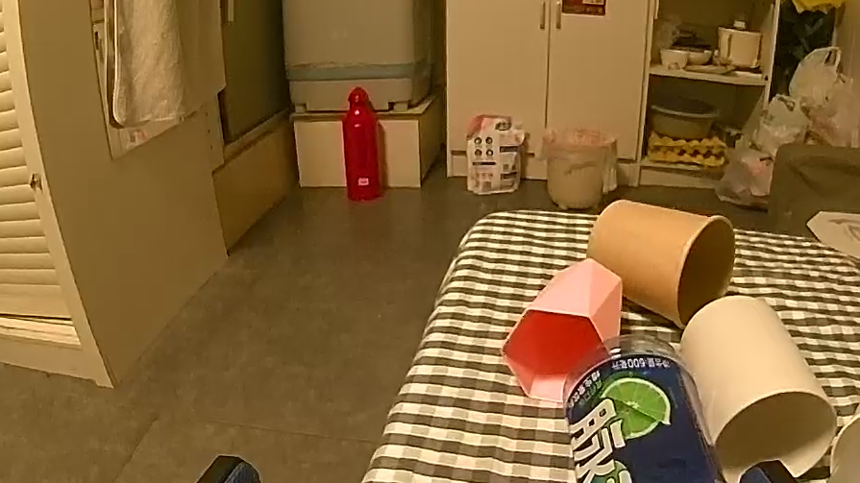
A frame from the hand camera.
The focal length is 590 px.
[request] If a second camera were placed far out along the first camera's view direction, facing back at it, which object would it see as closer, the red bottle at (361,132) or the beige cup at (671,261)?
[reply] the red bottle
[request] A graduated filter darkens the photo progressively toward its top edge. Which of the beige cup or the red bottle at (361,132) gets darkened more?
[reply] the red bottle
[request] Which is horizontally closer to the image's right edge, the beige cup or the red bottle at (361,132)?
[reply] the beige cup
[request] Sweeping across the image from its left edge, which of the red bottle at (361,132) or the beige cup would the gripper draw level with first?
[reply] the red bottle
[request] A helper must lay a rope straight from the camera to one object. Which requires the longest rope, the red bottle at (361,132) or the beige cup?
[reply] the red bottle
